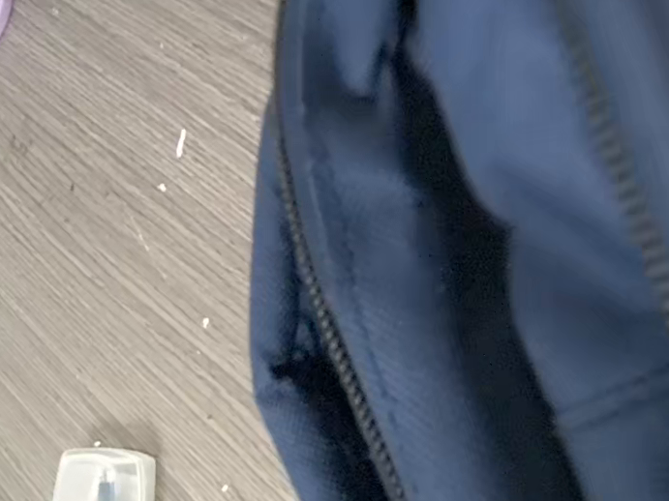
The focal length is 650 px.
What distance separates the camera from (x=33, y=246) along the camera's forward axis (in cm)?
31.2

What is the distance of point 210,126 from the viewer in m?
0.265

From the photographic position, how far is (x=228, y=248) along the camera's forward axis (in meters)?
0.251

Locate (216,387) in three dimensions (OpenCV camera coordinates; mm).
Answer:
(-44, 49, 245)

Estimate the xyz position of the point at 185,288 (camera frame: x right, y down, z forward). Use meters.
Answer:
(-0.057, 0.015, 0.260)

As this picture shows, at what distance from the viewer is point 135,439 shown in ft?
0.861

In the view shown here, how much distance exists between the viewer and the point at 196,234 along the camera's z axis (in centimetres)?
26.1

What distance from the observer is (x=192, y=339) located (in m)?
0.254

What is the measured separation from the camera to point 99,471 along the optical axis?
9.83 inches

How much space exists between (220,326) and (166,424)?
0.044 metres

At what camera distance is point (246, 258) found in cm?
24.6

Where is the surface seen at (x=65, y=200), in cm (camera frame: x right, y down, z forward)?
(-11.7, -1.8, 30.4)

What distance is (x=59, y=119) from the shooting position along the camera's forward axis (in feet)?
1.027
